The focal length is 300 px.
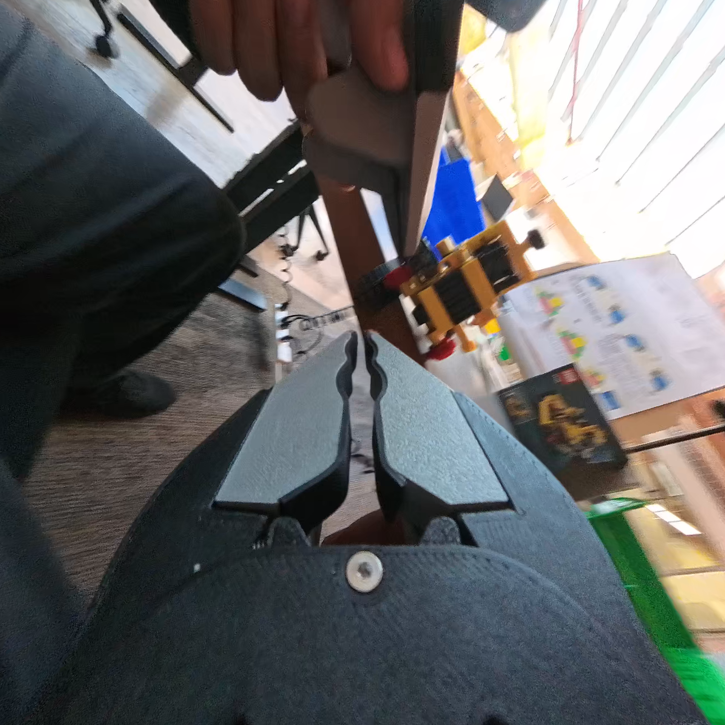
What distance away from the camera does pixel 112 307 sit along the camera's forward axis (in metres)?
0.34

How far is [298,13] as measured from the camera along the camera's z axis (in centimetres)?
12.0

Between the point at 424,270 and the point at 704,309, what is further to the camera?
the point at 704,309

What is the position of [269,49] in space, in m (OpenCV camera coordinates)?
(-0.040, -0.135, 0.131)

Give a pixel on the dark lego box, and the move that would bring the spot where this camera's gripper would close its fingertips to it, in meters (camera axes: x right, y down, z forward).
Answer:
(561, 423), offset (0.289, 0.103, 0.288)

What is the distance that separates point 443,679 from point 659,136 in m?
7.64

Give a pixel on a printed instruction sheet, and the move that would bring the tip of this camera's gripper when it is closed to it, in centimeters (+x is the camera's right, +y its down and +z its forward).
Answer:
(627,333), offset (48.1, -3.8, 39.8)

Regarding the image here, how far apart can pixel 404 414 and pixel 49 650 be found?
0.14 metres

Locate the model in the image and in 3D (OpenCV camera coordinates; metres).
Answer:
(466,282), at (0.051, -0.039, 0.150)

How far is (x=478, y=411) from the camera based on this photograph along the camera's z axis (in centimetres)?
8.9

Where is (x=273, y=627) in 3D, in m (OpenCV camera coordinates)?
(-0.013, 0.038, 0.044)

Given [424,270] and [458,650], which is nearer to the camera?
[458,650]

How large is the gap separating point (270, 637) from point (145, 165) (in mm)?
357

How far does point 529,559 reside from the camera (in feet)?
0.18

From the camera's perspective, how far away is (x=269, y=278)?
1.39 m

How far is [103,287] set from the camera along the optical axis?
27.8cm

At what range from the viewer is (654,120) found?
4.79 meters

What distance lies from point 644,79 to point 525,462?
7558 millimetres

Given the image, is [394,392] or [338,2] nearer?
[394,392]

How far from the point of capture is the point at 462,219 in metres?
0.52

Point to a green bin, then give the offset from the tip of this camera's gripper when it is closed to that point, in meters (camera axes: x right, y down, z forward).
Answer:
[647,588], offset (0.448, 0.369, 0.325)
